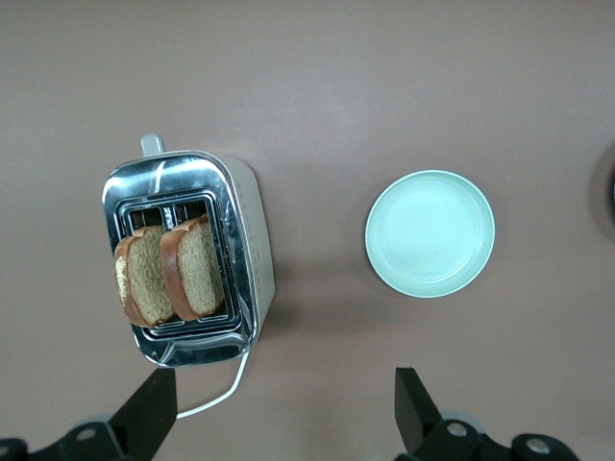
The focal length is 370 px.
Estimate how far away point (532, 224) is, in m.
0.587
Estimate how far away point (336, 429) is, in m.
0.651
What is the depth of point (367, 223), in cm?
56.9
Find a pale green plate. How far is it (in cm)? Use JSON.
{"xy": [430, 230], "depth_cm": 58.7}
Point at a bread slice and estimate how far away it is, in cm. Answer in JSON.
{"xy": [188, 259], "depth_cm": 39.4}
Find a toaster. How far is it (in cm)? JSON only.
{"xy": [163, 187], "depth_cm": 40.7}
